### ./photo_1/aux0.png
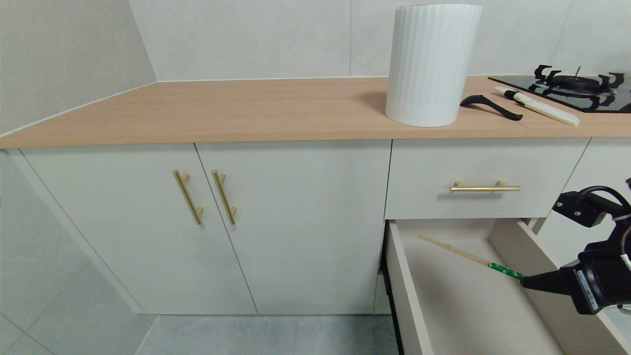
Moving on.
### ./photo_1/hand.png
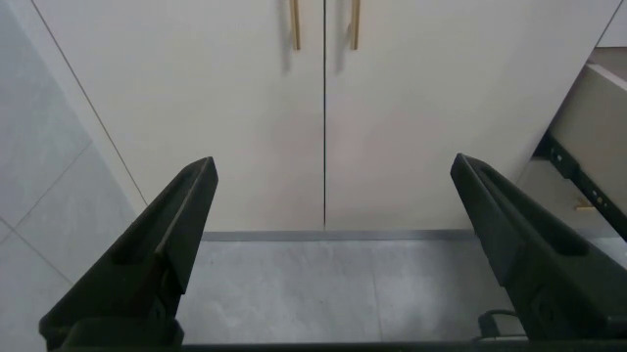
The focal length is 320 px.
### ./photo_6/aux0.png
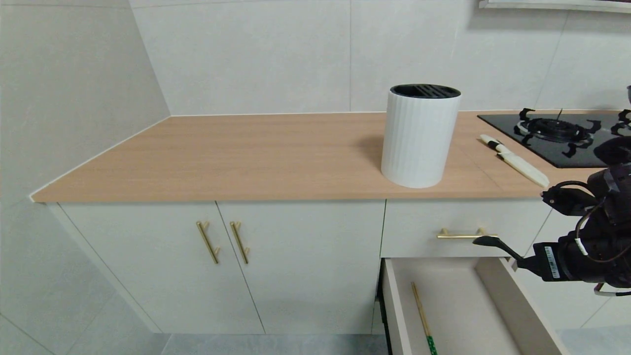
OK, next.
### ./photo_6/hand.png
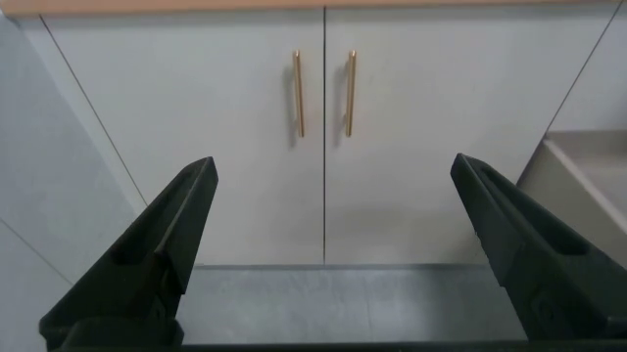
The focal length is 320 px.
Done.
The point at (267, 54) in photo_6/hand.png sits 46.5 cm from the camera.
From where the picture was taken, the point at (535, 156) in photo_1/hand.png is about 60.2 cm away.
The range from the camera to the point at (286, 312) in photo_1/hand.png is 72.5 cm.
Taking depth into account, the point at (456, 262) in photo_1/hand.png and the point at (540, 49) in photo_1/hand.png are 53.1 cm apart.
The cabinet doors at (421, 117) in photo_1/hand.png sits 54.3 cm from the camera.
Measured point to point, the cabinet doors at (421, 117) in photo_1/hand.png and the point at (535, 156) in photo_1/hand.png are 25.7 cm apart.
